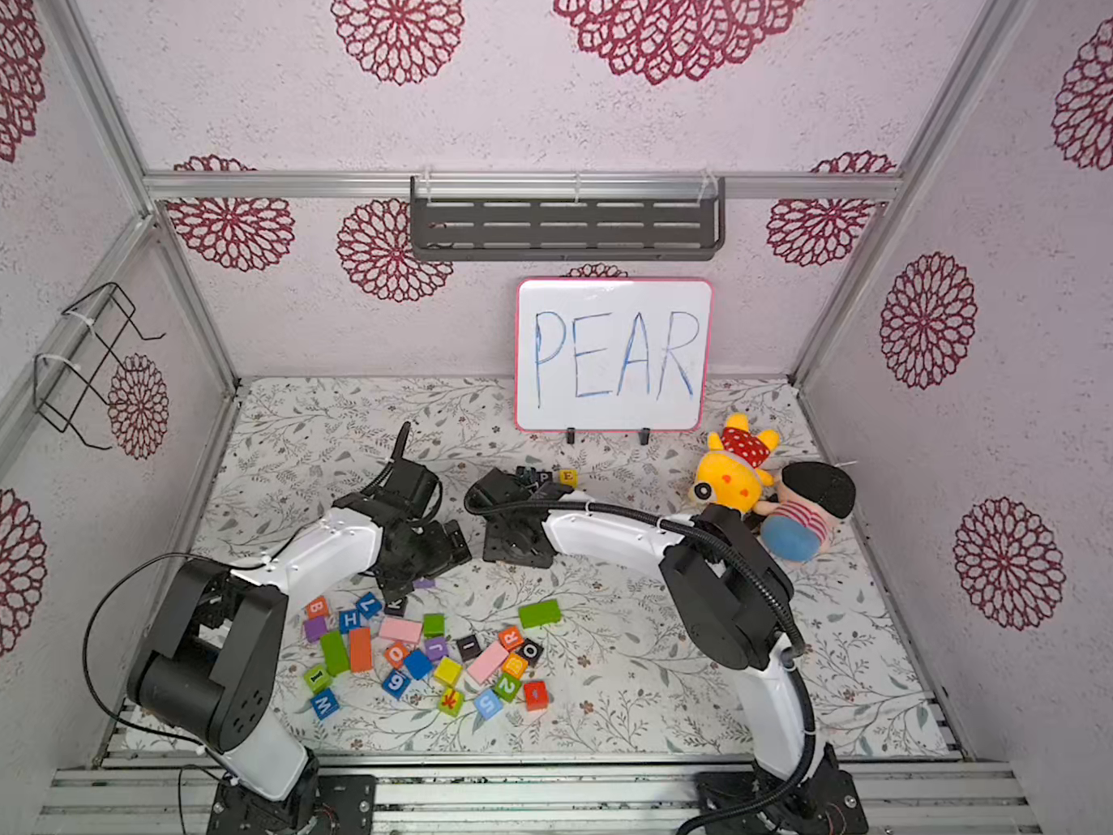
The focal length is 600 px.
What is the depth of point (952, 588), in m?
0.89
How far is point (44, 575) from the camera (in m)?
0.77
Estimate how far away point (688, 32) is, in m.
0.81
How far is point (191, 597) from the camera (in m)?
0.47
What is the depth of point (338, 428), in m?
1.16
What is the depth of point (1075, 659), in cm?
70.2
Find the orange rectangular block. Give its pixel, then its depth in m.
(360, 637), 0.893 m
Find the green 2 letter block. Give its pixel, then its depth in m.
(507, 687), 0.840 m
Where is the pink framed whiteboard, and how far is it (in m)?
(593, 354), 1.086 m
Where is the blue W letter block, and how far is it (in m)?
(324, 704), 0.823 m
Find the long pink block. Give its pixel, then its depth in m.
(490, 658), 0.878 m
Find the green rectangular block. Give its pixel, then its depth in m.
(542, 613), 0.920 m
